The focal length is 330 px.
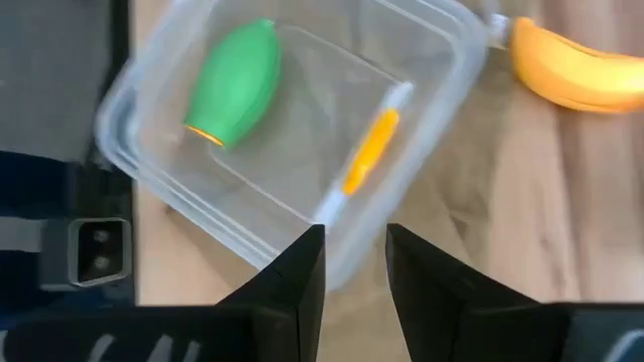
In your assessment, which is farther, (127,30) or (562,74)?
(127,30)

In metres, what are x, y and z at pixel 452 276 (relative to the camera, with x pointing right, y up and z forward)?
(0.026, -0.020, 0.069)

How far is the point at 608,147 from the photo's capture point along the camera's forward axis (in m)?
0.22

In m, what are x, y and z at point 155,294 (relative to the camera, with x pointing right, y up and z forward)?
(-0.133, -0.086, 0.249)

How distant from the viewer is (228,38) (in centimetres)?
21.1

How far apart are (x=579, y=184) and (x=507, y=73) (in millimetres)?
89

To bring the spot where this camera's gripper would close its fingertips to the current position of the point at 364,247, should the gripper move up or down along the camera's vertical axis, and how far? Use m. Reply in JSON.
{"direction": "down", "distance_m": 0.027}

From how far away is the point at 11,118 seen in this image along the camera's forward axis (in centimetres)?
124.2

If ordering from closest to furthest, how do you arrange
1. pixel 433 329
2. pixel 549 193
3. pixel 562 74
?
pixel 433 329 → pixel 562 74 → pixel 549 193

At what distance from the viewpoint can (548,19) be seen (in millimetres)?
228

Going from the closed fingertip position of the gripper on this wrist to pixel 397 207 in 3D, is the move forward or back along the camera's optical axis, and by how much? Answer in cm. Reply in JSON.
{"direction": "forward", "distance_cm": 11.4}

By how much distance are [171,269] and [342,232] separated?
5.33 inches

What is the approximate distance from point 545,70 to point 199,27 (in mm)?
254

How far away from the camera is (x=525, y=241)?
219 millimetres

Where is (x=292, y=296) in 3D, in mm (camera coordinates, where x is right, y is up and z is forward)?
(-7, -22, 62)

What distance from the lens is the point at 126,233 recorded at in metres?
0.24

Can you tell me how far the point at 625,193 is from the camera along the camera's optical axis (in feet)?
0.70

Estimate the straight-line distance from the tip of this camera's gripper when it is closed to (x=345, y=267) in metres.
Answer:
0.13

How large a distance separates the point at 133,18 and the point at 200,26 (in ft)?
0.20

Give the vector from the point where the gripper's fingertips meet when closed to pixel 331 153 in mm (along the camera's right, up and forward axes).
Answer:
(-9, 39, 127)

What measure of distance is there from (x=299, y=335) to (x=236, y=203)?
0.19 metres

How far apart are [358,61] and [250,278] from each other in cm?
17.6

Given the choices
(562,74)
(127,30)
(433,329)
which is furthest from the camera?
(127,30)

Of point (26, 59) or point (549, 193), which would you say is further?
point (26, 59)

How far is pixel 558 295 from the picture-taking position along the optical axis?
21.3 centimetres

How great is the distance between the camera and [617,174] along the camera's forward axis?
215mm

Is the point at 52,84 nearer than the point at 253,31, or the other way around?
the point at 253,31
